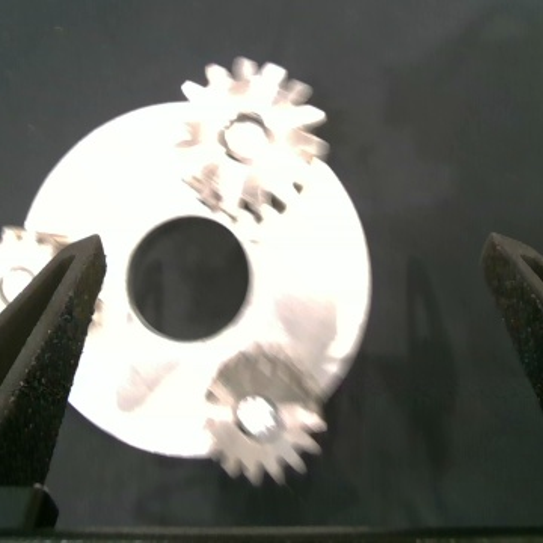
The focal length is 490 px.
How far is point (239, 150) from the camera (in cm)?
15.9
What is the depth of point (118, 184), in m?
0.19
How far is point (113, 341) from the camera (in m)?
0.19
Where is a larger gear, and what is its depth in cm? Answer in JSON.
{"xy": [249, 145], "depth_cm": 15.9}
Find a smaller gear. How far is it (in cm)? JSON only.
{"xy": [266, 421], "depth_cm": 16.0}
